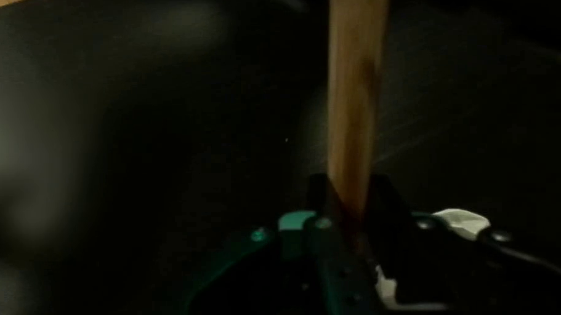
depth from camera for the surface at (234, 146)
310 mm
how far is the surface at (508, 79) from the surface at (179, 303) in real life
360 mm
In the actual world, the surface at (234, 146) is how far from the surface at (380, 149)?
108 mm
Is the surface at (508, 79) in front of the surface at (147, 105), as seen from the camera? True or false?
false
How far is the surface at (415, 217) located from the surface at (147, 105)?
223 mm
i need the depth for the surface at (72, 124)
294 mm
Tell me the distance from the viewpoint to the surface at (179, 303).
94 mm
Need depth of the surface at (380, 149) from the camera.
334 mm
